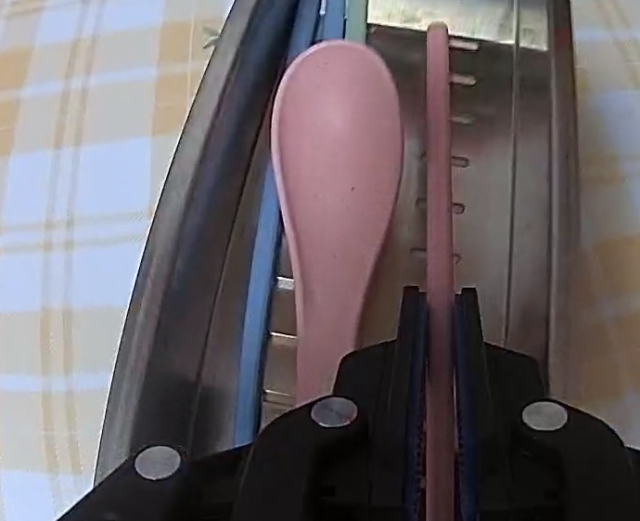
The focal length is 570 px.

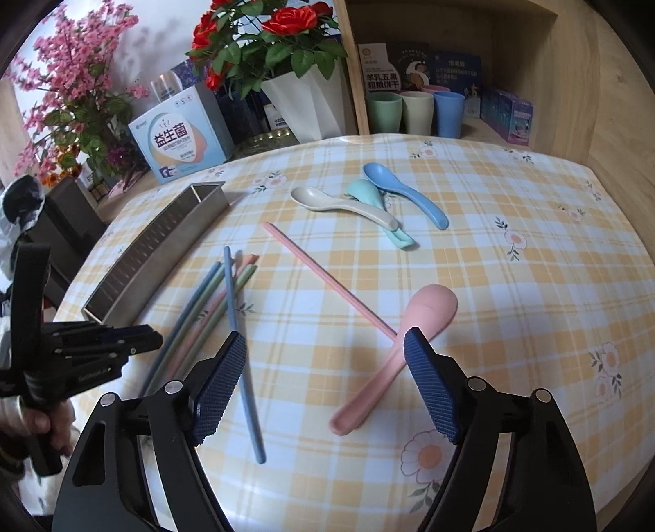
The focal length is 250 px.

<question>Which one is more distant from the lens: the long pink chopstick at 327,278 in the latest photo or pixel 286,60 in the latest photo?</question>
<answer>Pixel 286,60 in the latest photo</answer>
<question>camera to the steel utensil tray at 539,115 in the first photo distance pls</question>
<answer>14.5 cm</answer>
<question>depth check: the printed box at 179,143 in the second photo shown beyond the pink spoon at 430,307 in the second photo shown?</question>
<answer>Yes</answer>
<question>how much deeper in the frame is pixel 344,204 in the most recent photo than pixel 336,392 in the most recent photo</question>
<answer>10.7 cm</answer>
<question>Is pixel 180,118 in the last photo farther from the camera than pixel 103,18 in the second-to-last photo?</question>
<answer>Yes</answer>
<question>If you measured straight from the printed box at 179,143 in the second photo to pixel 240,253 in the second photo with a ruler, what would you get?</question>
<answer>50.0 cm</answer>
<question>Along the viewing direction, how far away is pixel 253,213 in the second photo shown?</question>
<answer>34.2 cm</answer>
